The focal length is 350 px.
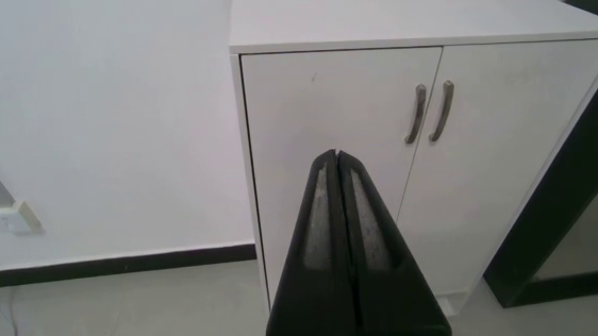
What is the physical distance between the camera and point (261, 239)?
1.948 feet

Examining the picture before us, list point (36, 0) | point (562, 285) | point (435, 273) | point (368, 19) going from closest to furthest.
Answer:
point (368, 19), point (36, 0), point (435, 273), point (562, 285)

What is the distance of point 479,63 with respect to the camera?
1.472ft

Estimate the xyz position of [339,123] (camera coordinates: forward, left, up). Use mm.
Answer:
(475, -56, 60)

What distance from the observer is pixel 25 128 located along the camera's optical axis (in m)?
0.735

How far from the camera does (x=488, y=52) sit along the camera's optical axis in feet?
1.445

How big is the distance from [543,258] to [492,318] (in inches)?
10.96

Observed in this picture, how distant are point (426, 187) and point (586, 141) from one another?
36.8 centimetres

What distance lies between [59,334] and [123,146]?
0.573 meters

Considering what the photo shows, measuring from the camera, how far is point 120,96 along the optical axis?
71.7 cm

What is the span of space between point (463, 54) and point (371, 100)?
126 millimetres

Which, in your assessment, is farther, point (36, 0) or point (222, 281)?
point (222, 281)

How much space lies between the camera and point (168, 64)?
2.255 ft

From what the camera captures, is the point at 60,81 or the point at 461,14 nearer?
the point at 461,14

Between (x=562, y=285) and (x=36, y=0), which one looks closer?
(x=36, y=0)

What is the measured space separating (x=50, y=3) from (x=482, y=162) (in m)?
0.770

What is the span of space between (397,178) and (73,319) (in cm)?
95.9

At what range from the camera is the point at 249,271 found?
3.466 feet

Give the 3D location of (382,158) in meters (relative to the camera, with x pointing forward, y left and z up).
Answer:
(0.530, -0.127, 0.014)

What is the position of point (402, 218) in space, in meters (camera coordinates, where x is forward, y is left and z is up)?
(0.632, -0.190, -0.092)

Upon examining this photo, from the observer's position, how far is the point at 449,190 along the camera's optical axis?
0.602 meters

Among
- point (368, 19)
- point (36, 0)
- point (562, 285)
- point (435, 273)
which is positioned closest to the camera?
point (368, 19)

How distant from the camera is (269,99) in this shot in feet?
1.422
